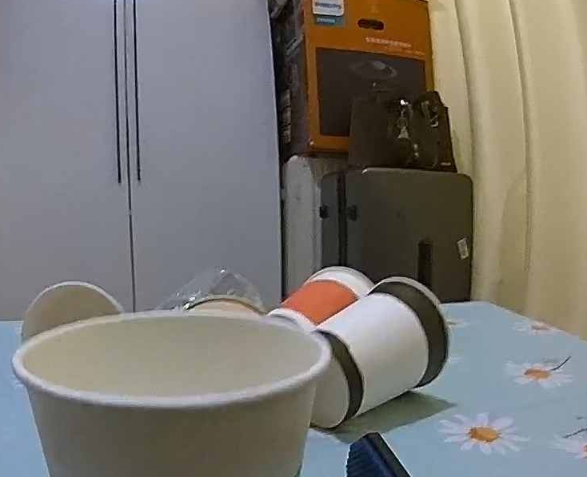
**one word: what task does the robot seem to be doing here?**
Grasping

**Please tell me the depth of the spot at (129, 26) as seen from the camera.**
approximately 1.52 meters

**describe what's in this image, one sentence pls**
A white paper cup or tub sits close to the camera on a light blue daisy-print cloth, with more paper cups lying behind it and a wardrobe, suitcases, an orange box and a cream curtain in the background.

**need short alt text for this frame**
Paper cups on a floral tablecloth

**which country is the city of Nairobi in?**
Nairobi is in Kenya.

